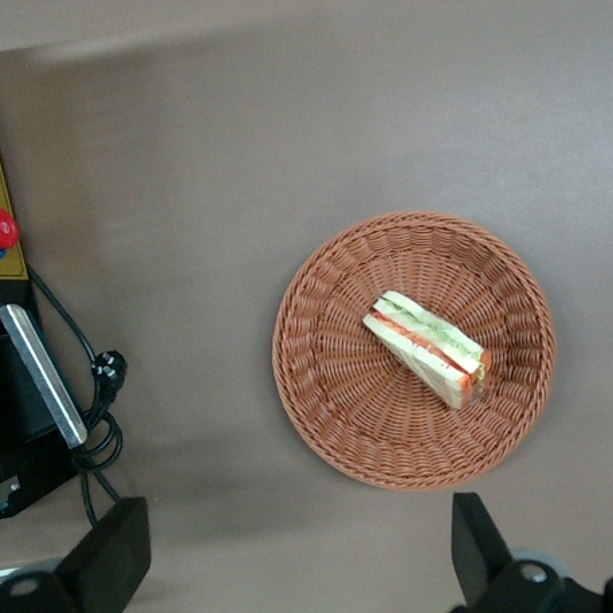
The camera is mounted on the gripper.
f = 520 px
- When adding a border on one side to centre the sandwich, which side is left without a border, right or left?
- Left.
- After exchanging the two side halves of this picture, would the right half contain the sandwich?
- No.
